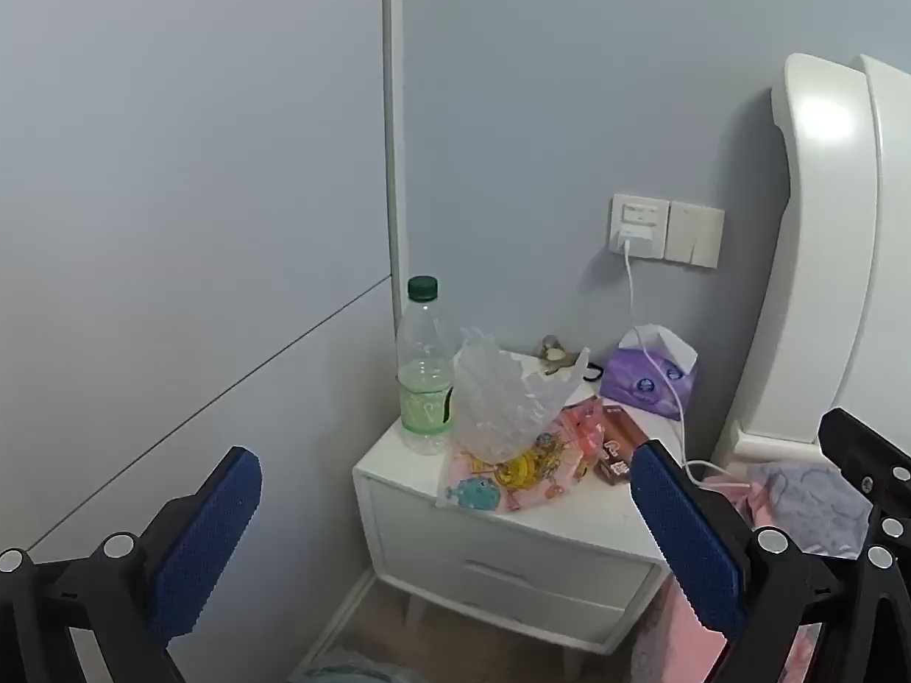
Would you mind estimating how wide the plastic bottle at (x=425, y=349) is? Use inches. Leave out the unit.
2.3
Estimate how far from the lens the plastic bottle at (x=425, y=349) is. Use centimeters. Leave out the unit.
48.3
